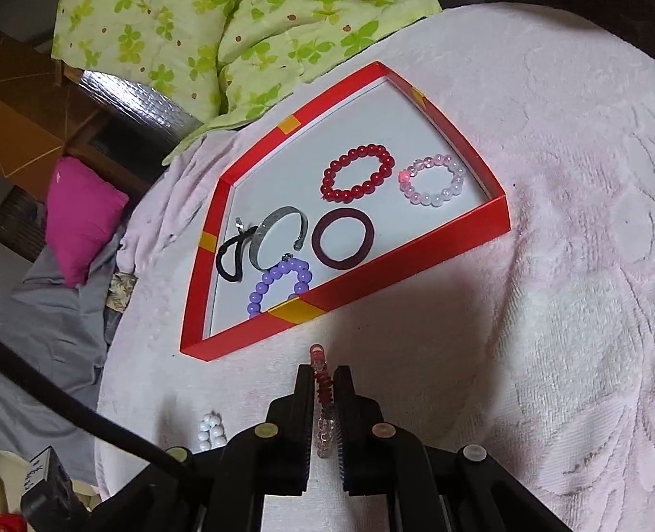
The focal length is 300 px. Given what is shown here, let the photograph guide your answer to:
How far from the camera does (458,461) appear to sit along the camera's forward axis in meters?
0.060

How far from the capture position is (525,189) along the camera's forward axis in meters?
0.147

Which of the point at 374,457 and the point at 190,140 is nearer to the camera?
the point at 374,457

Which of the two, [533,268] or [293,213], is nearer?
[533,268]

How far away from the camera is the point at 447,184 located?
0.178m

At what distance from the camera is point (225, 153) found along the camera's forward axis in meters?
0.557

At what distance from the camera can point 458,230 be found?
13.7 centimetres

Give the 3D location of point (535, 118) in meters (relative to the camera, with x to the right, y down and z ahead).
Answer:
(0.154, -0.115, 0.159)

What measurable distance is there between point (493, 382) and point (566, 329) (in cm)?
4.4

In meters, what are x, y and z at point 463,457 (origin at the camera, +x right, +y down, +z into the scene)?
(0.037, 0.050, 0.060)

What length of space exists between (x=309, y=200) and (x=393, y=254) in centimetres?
13.2

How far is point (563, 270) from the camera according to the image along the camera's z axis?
0.113m

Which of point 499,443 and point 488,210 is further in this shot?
point 488,210

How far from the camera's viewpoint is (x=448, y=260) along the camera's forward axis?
6.15 inches

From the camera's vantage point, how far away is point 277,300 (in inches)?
8.65

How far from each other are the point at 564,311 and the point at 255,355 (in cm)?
20.6

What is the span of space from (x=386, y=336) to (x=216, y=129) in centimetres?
66.2

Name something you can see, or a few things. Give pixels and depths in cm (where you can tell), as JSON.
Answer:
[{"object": "clear pink-and-red bead bracelet", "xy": [322, 389]}, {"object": "purple bead bracelet", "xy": [278, 282]}, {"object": "pale pink bead bracelet", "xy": [435, 180]}, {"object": "red box lid", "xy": [411, 265], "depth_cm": 15.6}, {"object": "black hair tie", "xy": [231, 256]}, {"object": "dark maroon ring bangle", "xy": [343, 237]}]
